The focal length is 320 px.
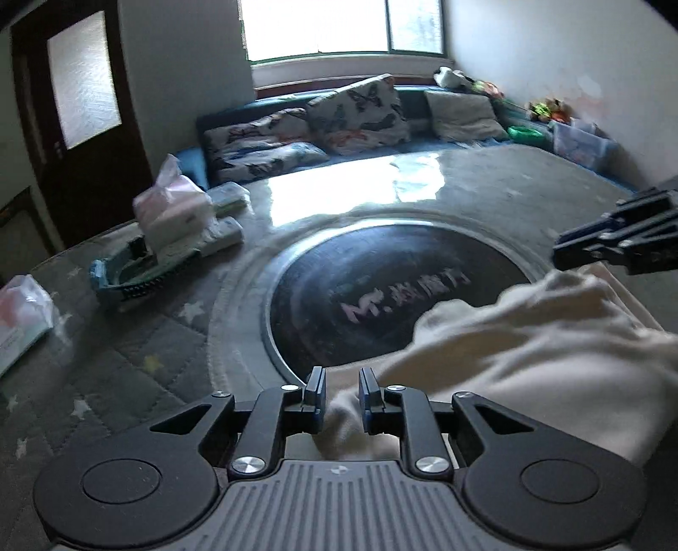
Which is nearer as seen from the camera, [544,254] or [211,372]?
[211,372]

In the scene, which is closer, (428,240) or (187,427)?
(187,427)

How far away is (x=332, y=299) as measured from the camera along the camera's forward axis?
252mm

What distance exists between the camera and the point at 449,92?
1890 mm

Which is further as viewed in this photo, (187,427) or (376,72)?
(376,72)

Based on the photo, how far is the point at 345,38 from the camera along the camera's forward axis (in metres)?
2.143

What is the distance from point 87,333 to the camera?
0.771ft

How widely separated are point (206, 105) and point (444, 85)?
1.779 meters

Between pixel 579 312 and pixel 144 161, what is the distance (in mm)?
2226

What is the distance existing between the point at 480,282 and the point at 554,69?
102.43 inches

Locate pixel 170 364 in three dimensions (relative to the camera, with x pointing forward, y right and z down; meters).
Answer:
(0.205, -0.127, 0.050)

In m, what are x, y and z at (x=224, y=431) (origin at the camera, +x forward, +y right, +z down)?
(0.078, -0.033, 0.038)

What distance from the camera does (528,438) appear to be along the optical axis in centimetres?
6.2

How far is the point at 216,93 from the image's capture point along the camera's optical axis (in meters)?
1.538

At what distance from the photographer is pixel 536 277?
0.249 metres

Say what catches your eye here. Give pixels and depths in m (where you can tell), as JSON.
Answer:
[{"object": "round black glass insert", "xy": [360, 296]}, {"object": "cream cloth", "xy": [529, 339], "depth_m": 0.173}, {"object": "teal tray", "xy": [127, 275], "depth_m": 0.281}, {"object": "soft plastic tissue pack", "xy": [173, 212], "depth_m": 0.306}, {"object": "table", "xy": [140, 360], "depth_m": 0.208}]

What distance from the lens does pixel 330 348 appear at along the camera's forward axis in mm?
214

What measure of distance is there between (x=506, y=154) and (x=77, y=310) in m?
0.777
